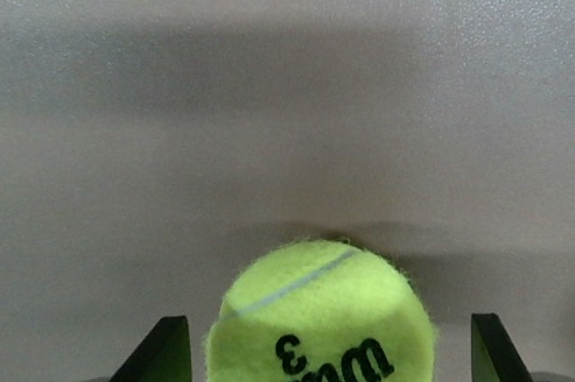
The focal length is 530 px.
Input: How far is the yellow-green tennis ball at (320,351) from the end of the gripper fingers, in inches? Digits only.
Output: 1.1
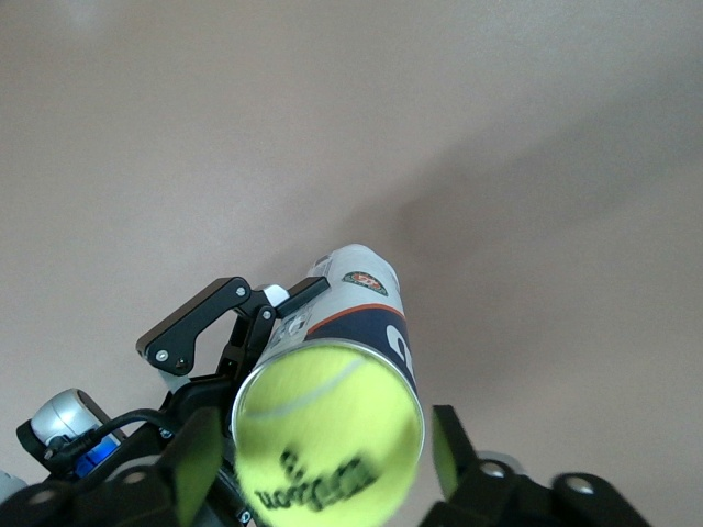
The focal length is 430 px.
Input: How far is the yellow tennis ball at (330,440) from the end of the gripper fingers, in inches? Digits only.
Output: 0.9
